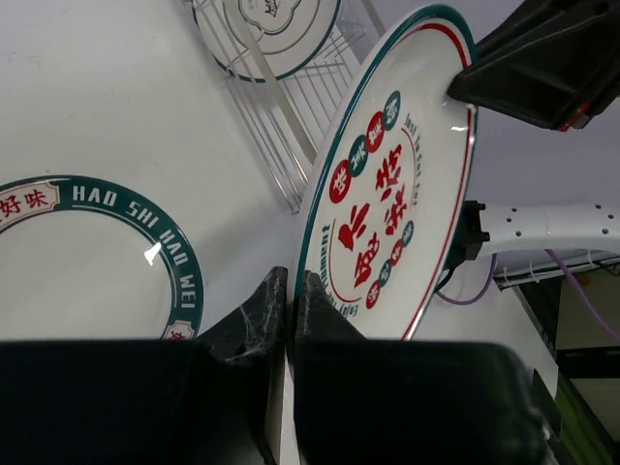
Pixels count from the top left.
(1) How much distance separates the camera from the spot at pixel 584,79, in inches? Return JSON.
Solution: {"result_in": 8.6}
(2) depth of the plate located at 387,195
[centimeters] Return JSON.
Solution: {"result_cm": 20.6}
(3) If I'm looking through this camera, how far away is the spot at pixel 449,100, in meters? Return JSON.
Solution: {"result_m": 0.214}
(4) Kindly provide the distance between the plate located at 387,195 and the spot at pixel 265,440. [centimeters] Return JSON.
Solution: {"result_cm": 15.2}
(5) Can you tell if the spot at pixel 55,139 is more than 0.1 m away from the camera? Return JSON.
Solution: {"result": true}
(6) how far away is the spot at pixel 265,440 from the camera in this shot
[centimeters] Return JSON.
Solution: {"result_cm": 7.9}
